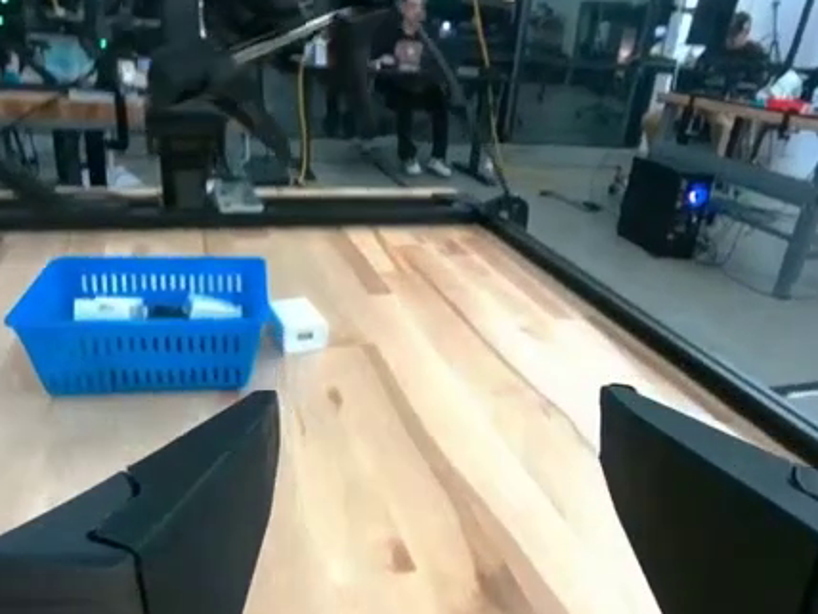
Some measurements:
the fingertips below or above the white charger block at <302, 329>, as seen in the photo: below
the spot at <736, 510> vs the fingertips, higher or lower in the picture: lower
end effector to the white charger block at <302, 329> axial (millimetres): 335
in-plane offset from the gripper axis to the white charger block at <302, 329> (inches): 3 to the left and 5 down
